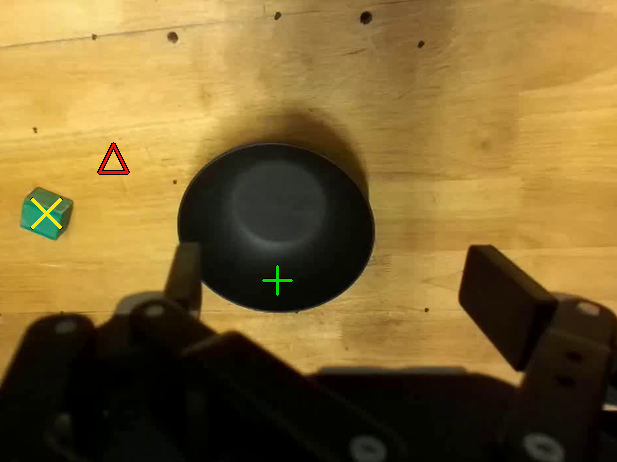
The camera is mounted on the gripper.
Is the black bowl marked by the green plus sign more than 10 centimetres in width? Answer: Yep.
